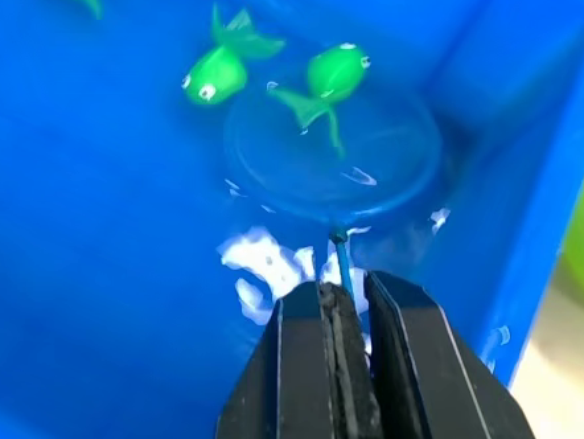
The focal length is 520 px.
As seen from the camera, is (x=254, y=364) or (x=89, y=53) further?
(x=89, y=53)

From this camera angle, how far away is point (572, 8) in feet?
0.516

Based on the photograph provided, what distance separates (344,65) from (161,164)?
72mm

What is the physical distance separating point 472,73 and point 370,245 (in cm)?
7.3

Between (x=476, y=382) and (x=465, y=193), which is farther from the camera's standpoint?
(x=465, y=193)

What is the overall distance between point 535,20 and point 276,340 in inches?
5.83

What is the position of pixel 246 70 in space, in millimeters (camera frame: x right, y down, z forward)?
(-16, -54, 192)

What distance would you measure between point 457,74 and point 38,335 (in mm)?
165

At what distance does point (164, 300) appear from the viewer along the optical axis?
6.45 inches

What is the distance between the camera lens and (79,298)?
0.160 metres

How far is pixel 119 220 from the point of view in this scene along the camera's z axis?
0.566 ft

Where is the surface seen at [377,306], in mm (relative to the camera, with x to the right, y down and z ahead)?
(13, 14, 80)

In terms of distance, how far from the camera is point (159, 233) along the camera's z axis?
0.173 metres

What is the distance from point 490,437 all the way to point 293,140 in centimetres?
14.1

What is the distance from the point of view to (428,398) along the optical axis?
0.196 feet

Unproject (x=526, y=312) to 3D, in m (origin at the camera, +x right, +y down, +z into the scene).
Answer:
(0.051, 0.020, 0.108)

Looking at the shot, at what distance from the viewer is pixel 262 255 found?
0.173m

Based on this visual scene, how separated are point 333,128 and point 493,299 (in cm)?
9.5

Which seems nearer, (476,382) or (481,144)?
(476,382)

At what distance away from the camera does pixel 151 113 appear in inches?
7.40

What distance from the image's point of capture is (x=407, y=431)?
0.060 meters
